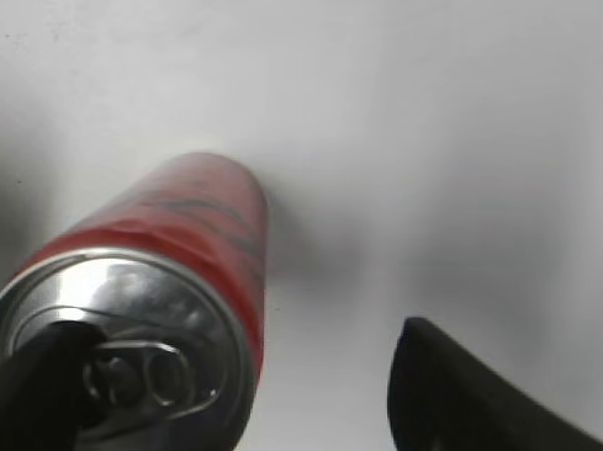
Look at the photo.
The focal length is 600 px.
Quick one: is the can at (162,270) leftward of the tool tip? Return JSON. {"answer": true}
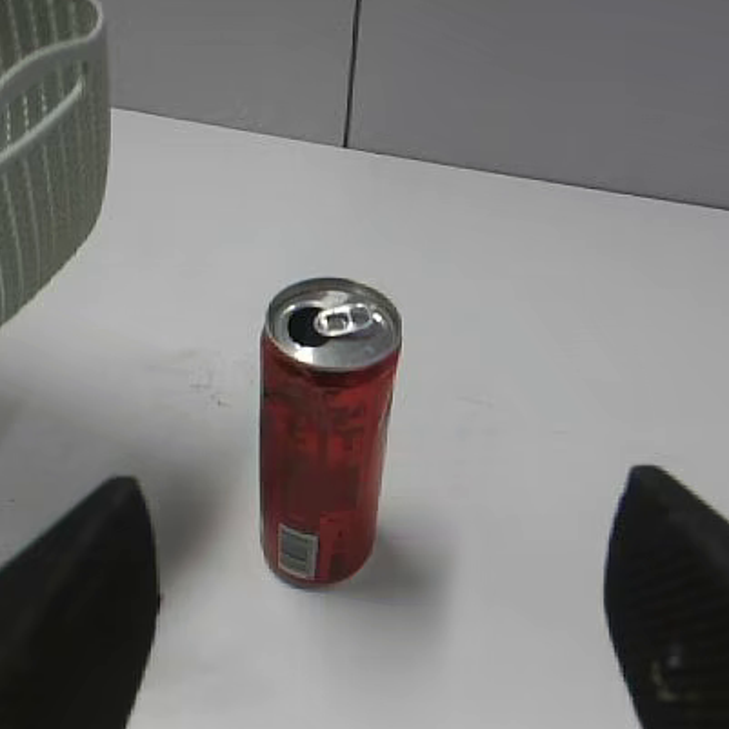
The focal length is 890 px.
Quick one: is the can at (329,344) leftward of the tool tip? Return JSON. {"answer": true}
